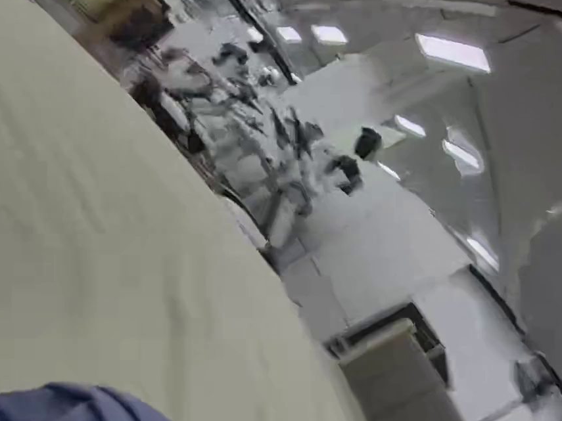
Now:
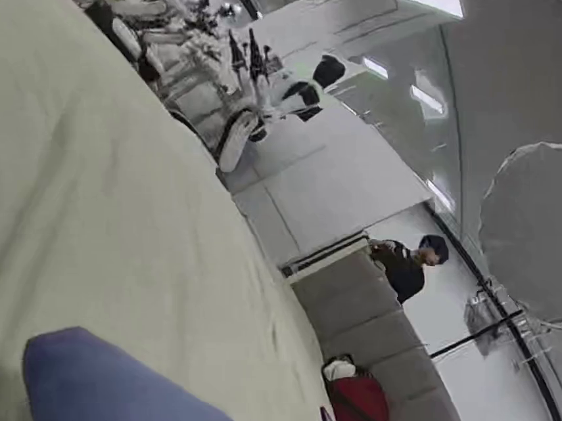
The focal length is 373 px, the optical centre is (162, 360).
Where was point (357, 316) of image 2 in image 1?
[402, 396]
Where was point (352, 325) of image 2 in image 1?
[398, 404]
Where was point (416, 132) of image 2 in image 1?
[453, 193]
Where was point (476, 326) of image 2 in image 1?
[524, 386]
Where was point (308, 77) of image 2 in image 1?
[349, 151]
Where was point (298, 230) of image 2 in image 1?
[346, 304]
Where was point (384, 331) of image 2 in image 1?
[427, 409]
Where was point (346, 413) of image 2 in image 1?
out of view
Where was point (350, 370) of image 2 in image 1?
out of view
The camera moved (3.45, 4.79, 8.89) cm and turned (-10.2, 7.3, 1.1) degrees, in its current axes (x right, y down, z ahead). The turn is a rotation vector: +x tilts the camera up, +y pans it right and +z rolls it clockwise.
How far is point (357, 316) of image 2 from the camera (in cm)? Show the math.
In image 1: (402, 396)
Lens distortion: too large to triangulate
Depth by eye ≈ 118.9 cm
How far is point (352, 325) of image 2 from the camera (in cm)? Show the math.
In image 1: (398, 404)
Lens distortion: too large to triangulate
Depth by eye ≈ 118.6 cm
